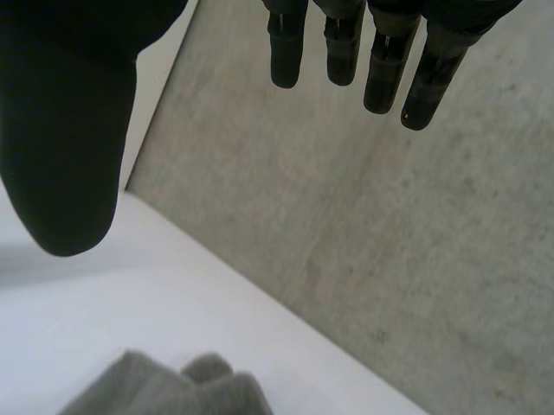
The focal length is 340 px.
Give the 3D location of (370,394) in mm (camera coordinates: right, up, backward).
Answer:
(172, -337, -600)

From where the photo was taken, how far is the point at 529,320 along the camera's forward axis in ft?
1.81

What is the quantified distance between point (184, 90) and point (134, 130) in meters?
0.17

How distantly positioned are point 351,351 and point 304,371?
13.9cm

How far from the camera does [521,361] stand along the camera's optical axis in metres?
0.56

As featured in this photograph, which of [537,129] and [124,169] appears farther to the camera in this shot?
[124,169]

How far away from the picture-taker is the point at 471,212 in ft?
1.95

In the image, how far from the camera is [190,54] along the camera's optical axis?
2.948 ft

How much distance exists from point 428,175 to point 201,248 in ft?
1.76

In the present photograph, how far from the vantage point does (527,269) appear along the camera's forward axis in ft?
1.82

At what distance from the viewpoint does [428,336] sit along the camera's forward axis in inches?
24.40

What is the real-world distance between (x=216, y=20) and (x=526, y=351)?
37.59 inches

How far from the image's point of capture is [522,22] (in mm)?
565

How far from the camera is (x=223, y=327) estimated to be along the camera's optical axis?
0.61 m

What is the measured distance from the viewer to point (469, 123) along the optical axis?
59.7 cm

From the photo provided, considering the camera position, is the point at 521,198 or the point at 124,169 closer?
the point at 521,198

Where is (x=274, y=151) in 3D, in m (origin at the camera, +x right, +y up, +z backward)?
(0.002, 0.120, -0.776)

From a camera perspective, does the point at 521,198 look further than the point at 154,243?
No

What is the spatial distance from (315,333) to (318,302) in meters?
0.06

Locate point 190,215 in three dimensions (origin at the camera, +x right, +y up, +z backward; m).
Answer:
(-0.215, -0.029, -0.883)

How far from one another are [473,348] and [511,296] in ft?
0.37
